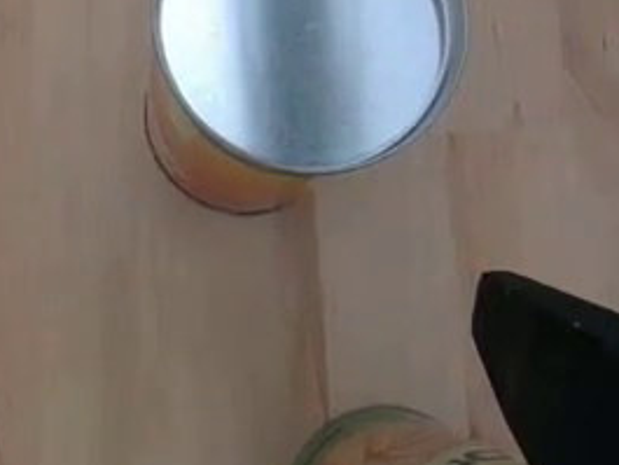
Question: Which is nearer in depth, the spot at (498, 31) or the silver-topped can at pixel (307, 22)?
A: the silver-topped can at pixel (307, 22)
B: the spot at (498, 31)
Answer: A

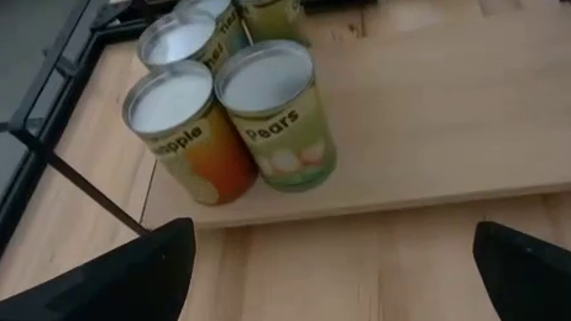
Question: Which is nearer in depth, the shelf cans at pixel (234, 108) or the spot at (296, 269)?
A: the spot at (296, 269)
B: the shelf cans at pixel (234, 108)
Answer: B

